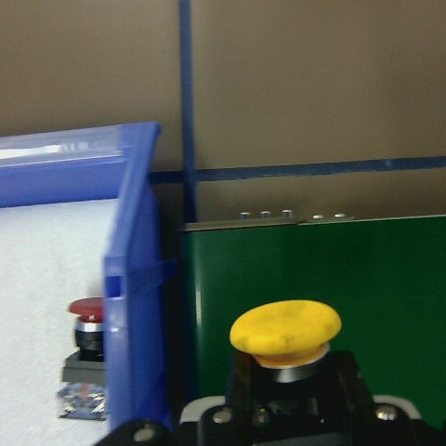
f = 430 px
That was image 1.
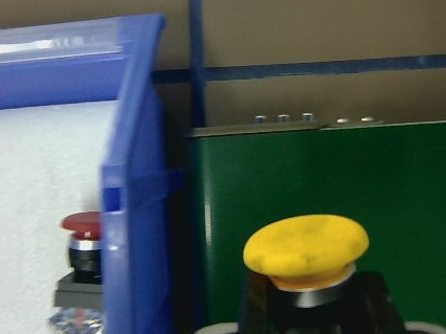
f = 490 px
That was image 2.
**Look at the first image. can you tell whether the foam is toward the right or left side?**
left

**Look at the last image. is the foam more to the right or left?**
left

